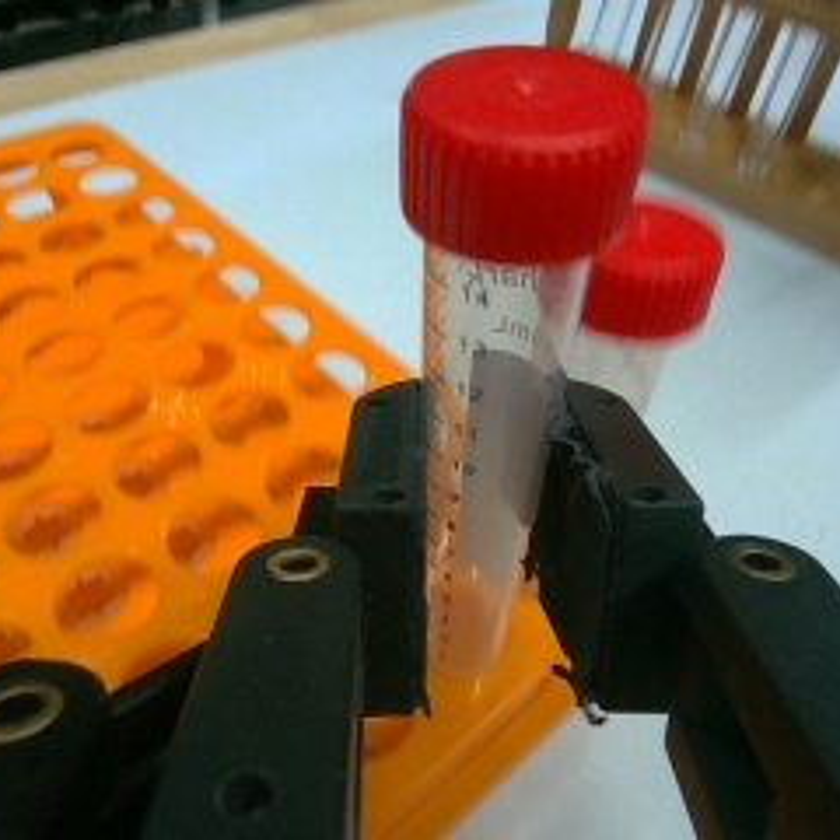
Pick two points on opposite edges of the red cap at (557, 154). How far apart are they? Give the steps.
Real size ~ 1.6 cm
Endpoints: (404, 154), (642, 154)
Apparent size = 642 - 404 = 238 px
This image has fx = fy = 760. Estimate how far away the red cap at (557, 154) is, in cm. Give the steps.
Distance = focal length * real size / apparent size = 760 * 1.6 / 238 = 5.1 cm
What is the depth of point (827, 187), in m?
0.331
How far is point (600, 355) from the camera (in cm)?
8.8
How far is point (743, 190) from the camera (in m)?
0.330
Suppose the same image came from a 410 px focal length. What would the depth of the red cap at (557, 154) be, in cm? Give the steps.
Distance = focal length * real size / apparent size = 410 * 1.6 / 238 = 2.8 cm
